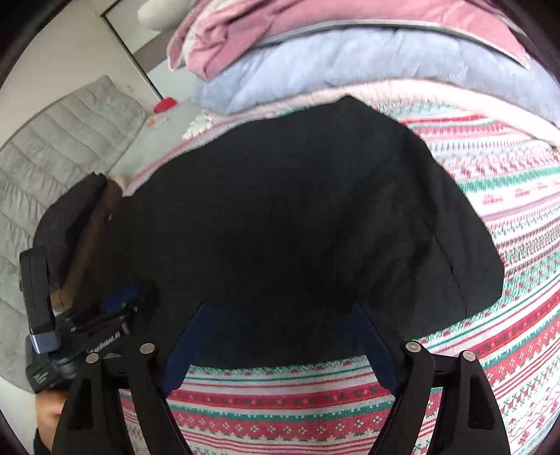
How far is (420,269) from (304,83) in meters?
0.391

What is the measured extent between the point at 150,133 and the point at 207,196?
1.099 metres

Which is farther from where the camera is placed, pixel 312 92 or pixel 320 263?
pixel 312 92

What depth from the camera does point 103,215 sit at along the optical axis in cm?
46.8

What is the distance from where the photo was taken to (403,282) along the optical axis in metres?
0.156

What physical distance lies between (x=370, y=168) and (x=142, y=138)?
134.6 centimetres

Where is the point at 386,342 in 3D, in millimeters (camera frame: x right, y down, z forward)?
(43, 46, 70)

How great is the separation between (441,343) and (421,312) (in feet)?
0.113

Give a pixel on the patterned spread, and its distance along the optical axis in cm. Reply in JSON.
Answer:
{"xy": [350, 413], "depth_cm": 11.6}

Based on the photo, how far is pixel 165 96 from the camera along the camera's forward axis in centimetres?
170.5

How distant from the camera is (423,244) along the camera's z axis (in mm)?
165

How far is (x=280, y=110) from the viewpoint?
443 millimetres

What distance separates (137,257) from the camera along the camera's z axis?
1.010 feet

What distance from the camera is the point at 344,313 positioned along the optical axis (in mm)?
167

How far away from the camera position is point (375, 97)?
344 mm

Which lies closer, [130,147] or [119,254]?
[119,254]

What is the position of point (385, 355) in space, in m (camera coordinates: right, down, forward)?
(0.041, 0.049, 0.066)

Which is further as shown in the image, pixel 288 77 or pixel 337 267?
pixel 288 77
